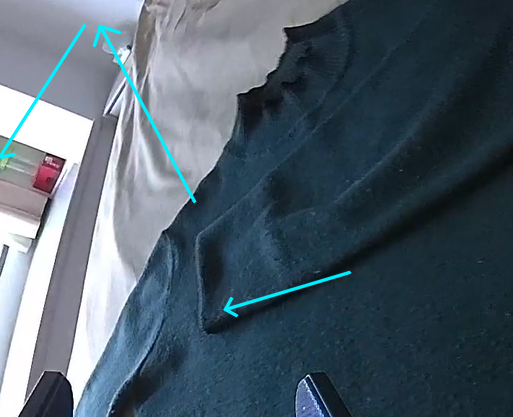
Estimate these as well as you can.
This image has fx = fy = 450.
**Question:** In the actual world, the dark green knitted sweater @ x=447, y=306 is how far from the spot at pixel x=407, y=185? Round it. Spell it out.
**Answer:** Six centimetres

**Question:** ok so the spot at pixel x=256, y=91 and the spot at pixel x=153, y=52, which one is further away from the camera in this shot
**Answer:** The spot at pixel x=153, y=52

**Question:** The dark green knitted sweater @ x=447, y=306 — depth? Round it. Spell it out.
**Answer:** Seventeen centimetres

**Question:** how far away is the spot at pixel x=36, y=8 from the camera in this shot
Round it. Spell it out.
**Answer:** Two hundred four centimetres

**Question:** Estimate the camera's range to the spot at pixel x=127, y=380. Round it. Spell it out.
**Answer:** Thirty-six centimetres

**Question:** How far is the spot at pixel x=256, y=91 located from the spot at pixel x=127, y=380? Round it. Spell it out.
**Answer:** Twenty-eight centimetres

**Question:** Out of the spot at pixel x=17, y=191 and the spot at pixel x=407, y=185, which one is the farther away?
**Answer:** The spot at pixel x=17, y=191

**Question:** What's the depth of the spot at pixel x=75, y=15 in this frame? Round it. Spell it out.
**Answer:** Two hundred eleven centimetres

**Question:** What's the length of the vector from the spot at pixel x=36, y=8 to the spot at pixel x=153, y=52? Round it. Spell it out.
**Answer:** One hundred fifty-six centimetres

